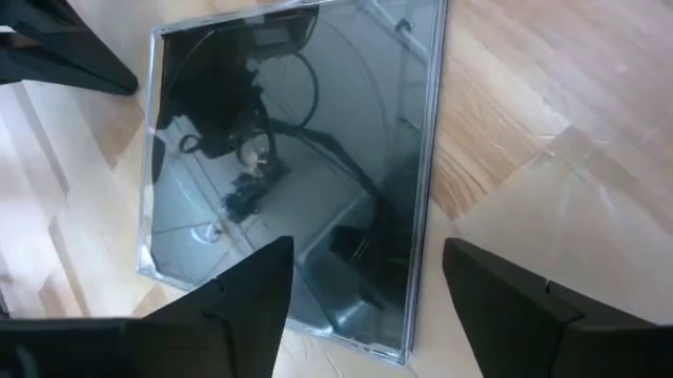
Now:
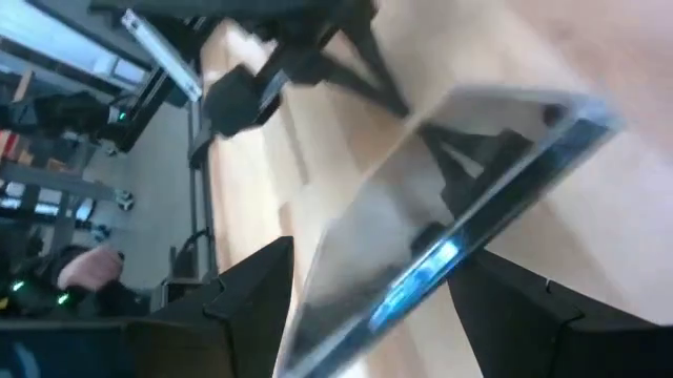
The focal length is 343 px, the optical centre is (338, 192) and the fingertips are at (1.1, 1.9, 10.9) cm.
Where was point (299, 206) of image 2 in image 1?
[66, 219]
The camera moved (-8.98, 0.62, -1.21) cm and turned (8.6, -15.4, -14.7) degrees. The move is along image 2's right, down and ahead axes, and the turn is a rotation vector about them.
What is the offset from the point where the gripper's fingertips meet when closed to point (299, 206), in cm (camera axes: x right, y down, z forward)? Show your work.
Match in image 1: (66, 219)
Lens distortion: small
Without the rotation = (66, 219) rotated by (-8.6, 15.4, 14.7) degrees = (186, 214)
Disparity in x = 186 - 299 = -113 px
Pixels from centre = 186 - 338 = -152 px
Depth = (focal length × move right - pixels from centre × move ahead) / disparity = (343 × (-8.98) - (-152) × (-1.21)) / (-113) = (-3080.14 - 183.92) / (-113) = -3264.06 / (-113) = 28.9 cm
Right of the camera = (x - centre x) × depth / focal length = (299 - 338) × 28.9 / 343 = -3.3 cm
Down from the camera = (y - centre y) × depth / focal length = (206 - 192) × 28.9 / 343 = 1.2 cm
From the fingertips = (right, down, depth) - fingertips = (-3.3, 1.2, 28.9) - (1.1, 1.9, 10.9) = (-4.4, -0.7, 18.0) cm
Would closing now pinch that exact spot? no
